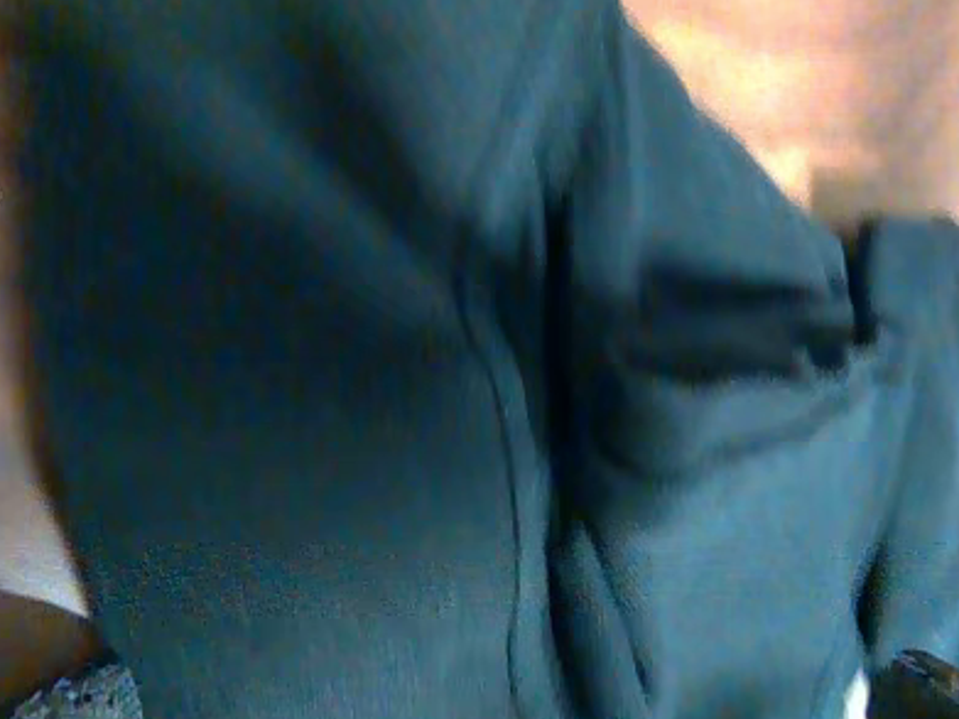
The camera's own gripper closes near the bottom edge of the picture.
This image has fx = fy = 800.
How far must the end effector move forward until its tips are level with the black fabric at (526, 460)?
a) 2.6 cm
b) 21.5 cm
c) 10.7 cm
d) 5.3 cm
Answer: d
